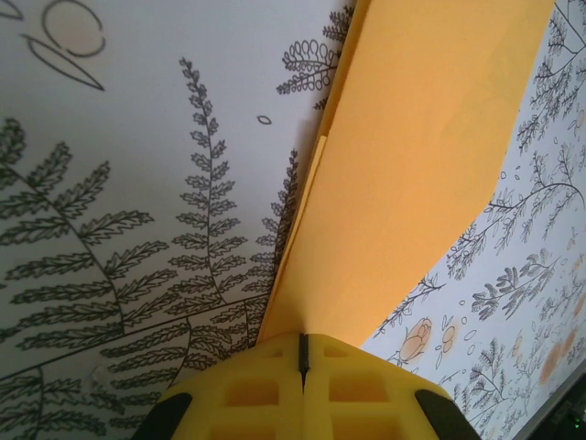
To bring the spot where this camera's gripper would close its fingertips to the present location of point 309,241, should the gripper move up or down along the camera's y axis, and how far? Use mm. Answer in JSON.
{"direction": "up", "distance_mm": 29}

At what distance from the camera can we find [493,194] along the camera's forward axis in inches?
5.63

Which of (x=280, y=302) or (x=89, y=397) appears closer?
(x=89, y=397)

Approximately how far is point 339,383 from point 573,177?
20.4 cm

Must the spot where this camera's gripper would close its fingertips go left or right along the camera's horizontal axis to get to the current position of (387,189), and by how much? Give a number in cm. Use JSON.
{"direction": "right", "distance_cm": 2.3}

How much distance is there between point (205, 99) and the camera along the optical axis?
6.3cm

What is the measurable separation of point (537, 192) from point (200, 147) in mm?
170

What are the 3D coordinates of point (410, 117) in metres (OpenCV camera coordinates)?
(0.031, -0.028, 0.096)

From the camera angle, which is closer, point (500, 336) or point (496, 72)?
point (496, 72)

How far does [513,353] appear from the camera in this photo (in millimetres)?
218

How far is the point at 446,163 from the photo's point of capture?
114 mm

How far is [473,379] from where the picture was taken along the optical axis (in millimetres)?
187

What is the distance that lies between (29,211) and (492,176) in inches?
5.65

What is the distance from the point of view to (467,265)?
5.73 inches

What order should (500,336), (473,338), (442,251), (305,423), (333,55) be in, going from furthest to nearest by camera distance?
1. (500,336)
2. (473,338)
3. (442,251)
4. (333,55)
5. (305,423)

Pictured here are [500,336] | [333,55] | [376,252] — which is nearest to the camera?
[333,55]

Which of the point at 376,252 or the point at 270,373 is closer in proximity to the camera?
the point at 270,373

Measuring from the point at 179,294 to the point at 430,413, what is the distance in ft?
0.16

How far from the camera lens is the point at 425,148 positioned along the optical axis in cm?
10.4

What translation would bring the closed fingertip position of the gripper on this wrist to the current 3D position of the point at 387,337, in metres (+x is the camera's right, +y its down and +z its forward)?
(0.030, 0.006, 0.029)

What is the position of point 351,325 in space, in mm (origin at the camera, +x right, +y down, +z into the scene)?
(16, 31, 106)

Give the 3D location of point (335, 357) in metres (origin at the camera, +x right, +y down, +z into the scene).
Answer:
(0.008, 0.030, 0.077)

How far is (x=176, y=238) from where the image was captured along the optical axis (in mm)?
67

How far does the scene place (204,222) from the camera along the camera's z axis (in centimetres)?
7.0

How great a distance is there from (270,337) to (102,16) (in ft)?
0.24

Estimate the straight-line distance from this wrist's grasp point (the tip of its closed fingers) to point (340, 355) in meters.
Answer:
0.02
